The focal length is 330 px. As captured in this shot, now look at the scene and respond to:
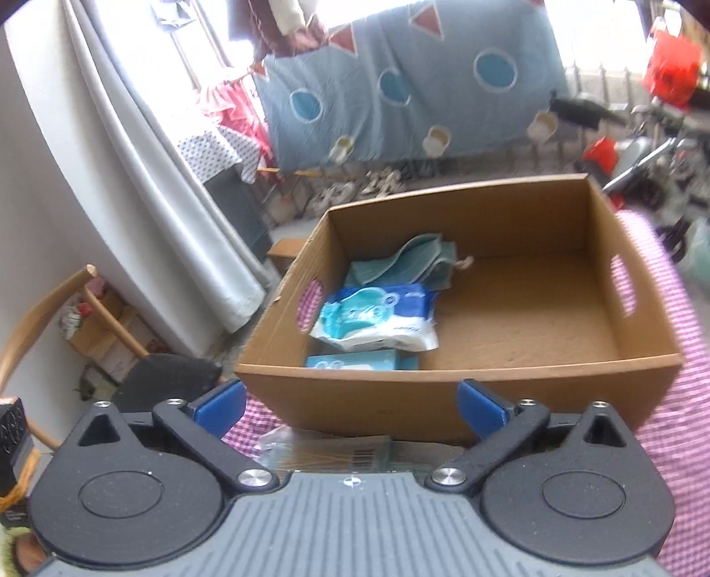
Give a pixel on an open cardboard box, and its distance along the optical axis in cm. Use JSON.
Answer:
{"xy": [444, 402], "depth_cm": 21.5}

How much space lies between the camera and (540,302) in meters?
0.341

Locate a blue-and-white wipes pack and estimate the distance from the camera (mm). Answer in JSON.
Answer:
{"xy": [377, 315], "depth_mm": 367}

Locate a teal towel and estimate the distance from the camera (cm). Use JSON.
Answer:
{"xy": [408, 262], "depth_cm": 42.4}

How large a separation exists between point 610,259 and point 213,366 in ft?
2.037

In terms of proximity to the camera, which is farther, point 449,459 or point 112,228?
point 112,228

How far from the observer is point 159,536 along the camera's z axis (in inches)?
1.47

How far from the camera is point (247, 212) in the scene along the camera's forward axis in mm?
1521

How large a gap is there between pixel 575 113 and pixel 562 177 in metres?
0.875

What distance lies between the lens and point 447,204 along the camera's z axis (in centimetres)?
39.0

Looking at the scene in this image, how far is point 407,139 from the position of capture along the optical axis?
1559 millimetres

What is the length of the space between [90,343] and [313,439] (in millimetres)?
1174

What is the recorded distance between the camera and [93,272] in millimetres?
553

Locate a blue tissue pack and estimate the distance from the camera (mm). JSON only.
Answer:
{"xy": [351, 360], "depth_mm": 355}

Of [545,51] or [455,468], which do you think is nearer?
[455,468]

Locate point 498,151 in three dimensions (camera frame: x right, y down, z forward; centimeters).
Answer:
(74.4, -77.5, 145.5)

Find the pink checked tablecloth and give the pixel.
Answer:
(675, 422)

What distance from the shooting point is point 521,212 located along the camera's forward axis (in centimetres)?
36.2

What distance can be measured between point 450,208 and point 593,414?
357mm

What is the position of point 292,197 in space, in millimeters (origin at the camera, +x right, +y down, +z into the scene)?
(-381, -661, 1988)

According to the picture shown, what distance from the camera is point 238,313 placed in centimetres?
121.1

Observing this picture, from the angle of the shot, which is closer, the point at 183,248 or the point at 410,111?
the point at 183,248
